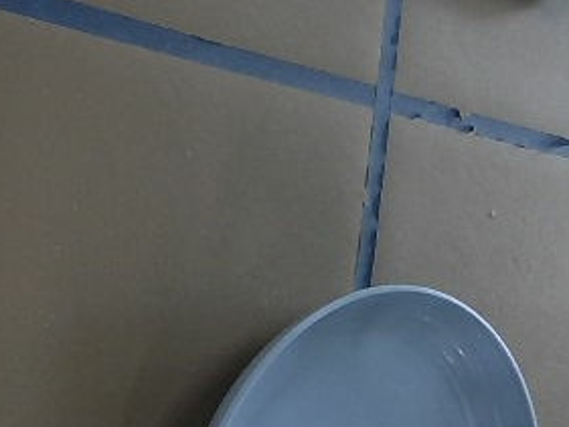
Pick the nearer of pixel column 181, row 61 and pixel column 507, row 338. Reply in plain English.
Answer:
Pixel column 181, row 61 is nearer the lens.
Tell me the distance between pixel column 181, row 61 and pixel column 221, row 247. Reply in plain English.
Answer:
approx 74 mm
Measure pixel column 122, row 332 to pixel column 165, row 35, straight line. Reply in plain English.
Answer:
Close to 111 mm.
